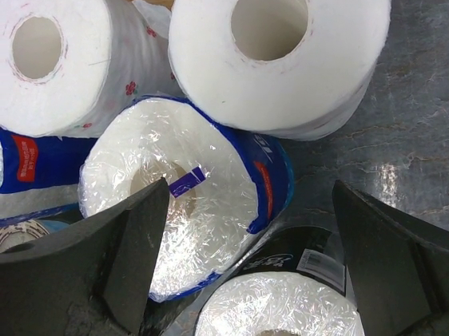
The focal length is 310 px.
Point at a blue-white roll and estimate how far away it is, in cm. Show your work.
Position in the image: (176, 191)
Endpoints: (121, 113), (244, 253)
Apparent span = sqrt((244 - 121)^2 + (253 - 113)^2) = 186 px
True span: about 10.1 cm
Distance from the camera = focal length * true span / apparent span = 310 * 10.1 / 186 = 16.8 cm
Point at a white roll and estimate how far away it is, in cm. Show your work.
Position in the image: (280, 33)
Endpoints: (169, 46), (383, 46)
Apparent span = 383 - 169 = 214 px
True span: about 10.3 cm
Distance from the camera = focal length * true span / apparent span = 310 * 10.3 / 214 = 14.9 cm
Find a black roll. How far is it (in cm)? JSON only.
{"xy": [280, 308], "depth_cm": 15.4}
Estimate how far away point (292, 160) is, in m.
0.259
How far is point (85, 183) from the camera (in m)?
0.180
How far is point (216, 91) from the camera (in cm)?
15.4
